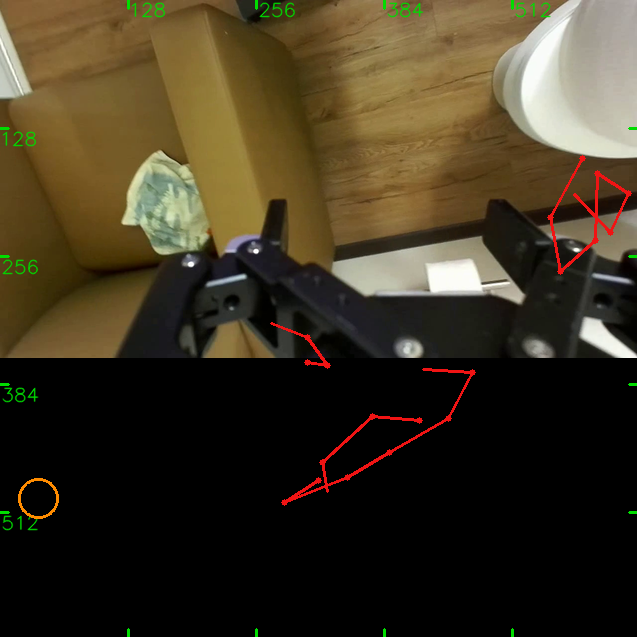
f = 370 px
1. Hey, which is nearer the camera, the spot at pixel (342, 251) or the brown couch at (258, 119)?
The brown couch at (258, 119).
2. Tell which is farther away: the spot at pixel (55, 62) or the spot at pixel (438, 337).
The spot at pixel (55, 62).
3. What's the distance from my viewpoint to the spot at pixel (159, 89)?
83.5 centimetres.
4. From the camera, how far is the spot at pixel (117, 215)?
92.2 centimetres.
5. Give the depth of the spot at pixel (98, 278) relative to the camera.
101.0 centimetres.
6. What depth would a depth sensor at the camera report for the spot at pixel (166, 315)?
8.6 centimetres.
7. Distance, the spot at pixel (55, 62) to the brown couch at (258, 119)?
104.6 centimetres.
